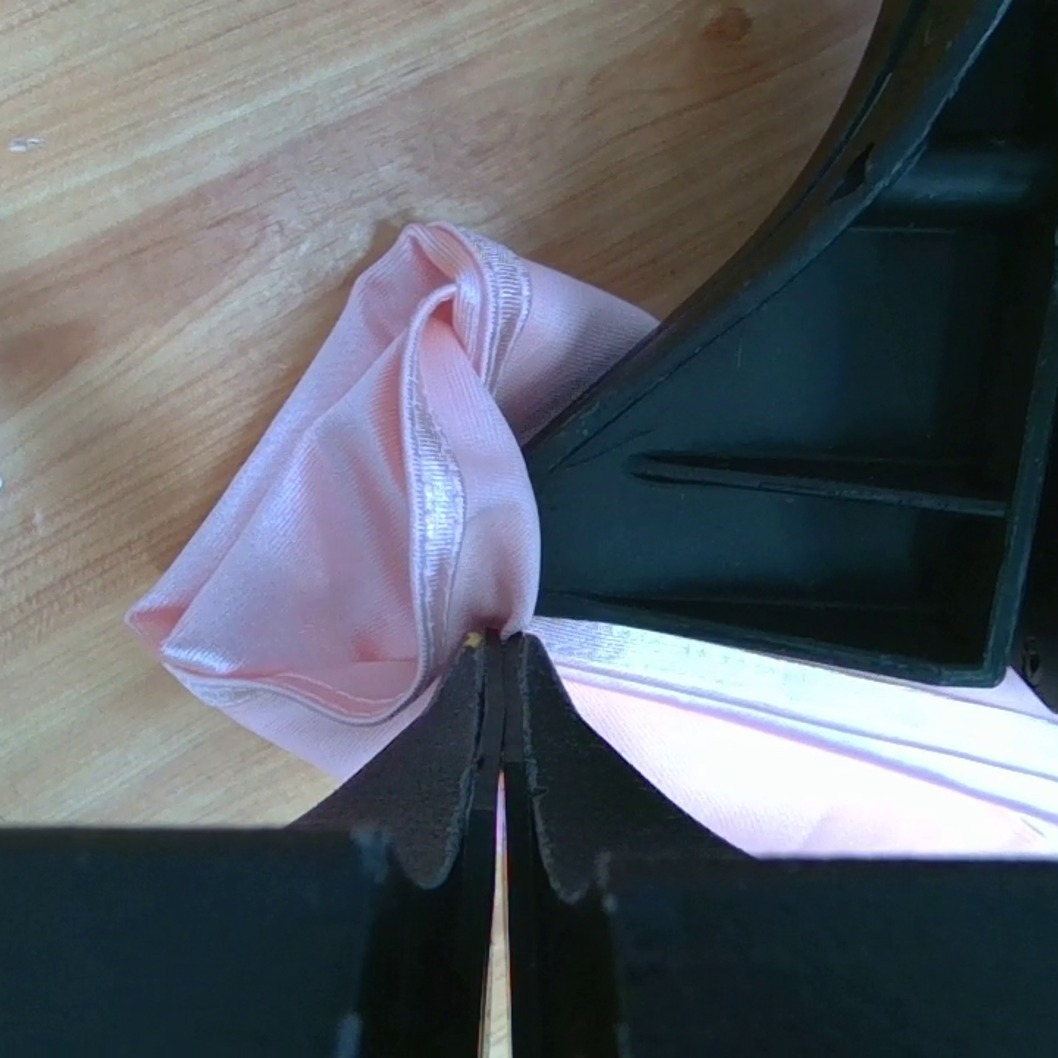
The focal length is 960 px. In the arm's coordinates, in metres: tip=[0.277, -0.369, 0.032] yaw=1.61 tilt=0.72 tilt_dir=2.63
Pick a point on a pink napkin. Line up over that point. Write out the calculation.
Pink napkin: pixel (360, 556)
Spot straight below the gripper: (455, 615)
Error right in the image ~ -0.020 m
Error up in the image ~ 0.018 m
Image right, in the arm's axes = (cos(yaw), sin(yaw)) = (cos(1.61), sin(1.61)) = (-0.039, 0.999)
Image up, in the arm's axes = (-sin(yaw), cos(yaw)) = (-0.999, -0.039)
Move = error right * image right + error up * image up = -0.020 * (-0.039, 0.999) + 0.018 * (-0.999, -0.039) = (-0.017, -0.021) m
Target = tip + move = (0.277, -0.369) + (-0.017, -0.021) = (0.260, -0.390) m
Length of the move = sqrt((-0.017)**2 + (-0.021)**2) = 0.027 m
Lined up to begin with (within 0.02 m)? 0.027 >= 0.02, so no
